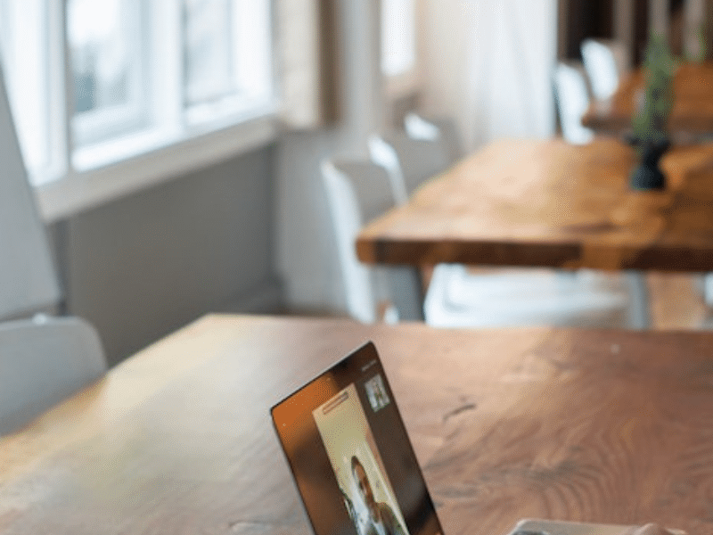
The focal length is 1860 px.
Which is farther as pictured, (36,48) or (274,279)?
(274,279)

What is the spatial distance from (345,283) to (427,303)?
7.02ft

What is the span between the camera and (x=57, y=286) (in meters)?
3.79

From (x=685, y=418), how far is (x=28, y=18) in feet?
8.64

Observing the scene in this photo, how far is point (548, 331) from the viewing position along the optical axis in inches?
112

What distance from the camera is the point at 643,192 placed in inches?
161

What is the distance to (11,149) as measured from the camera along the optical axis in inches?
145

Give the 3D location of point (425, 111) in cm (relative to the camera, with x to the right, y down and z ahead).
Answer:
(30, -67, 802)

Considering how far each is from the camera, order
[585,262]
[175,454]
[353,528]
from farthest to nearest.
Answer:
[585,262] → [175,454] → [353,528]

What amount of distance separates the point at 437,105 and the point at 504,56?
0.36 metres

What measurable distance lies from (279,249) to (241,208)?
0.37 metres

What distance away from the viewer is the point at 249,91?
625 cm

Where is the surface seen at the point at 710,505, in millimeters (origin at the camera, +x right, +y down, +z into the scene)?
(370, 249, 1925)

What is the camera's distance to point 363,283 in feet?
13.5

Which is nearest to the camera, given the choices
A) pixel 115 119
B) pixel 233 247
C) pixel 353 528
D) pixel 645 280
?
pixel 353 528

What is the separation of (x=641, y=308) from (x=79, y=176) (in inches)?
57.2

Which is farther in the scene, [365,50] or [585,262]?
[365,50]

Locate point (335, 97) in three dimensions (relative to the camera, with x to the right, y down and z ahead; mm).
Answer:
(-70, -575, 6331)

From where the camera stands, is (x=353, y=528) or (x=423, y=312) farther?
(x=423, y=312)

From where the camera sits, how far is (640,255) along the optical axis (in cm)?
341

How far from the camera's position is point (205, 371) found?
2.60 meters

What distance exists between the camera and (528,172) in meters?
4.43

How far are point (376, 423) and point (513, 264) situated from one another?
174cm
